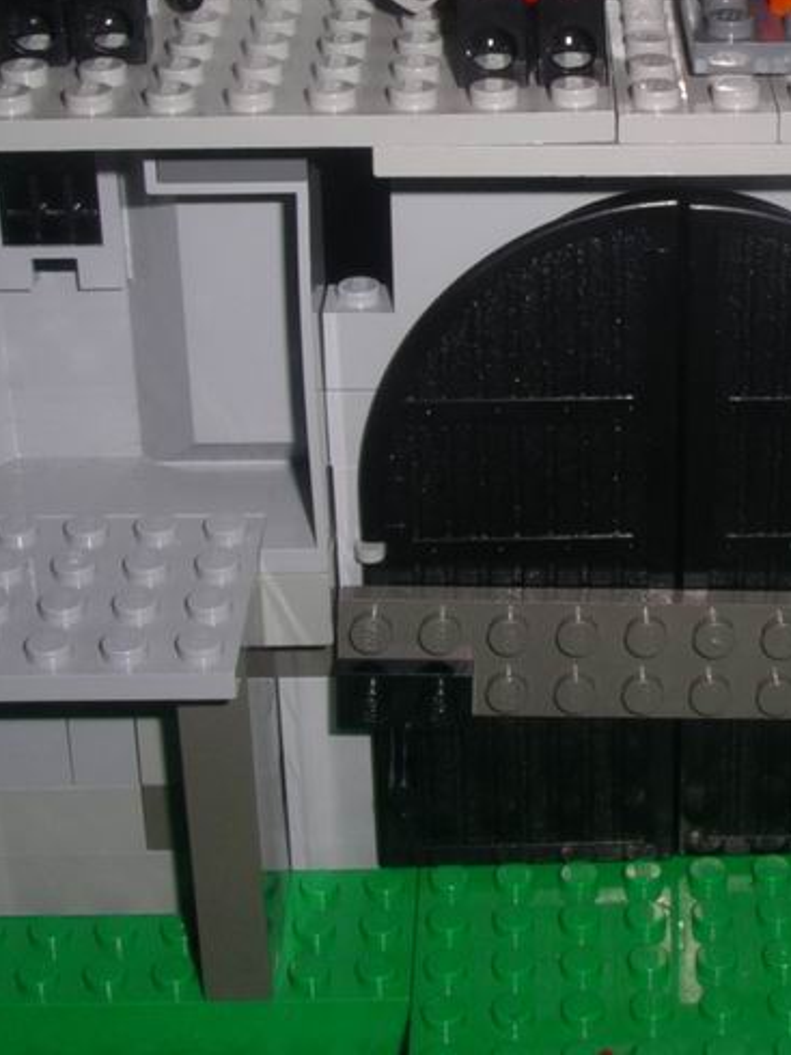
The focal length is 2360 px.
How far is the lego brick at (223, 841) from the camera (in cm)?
26.9
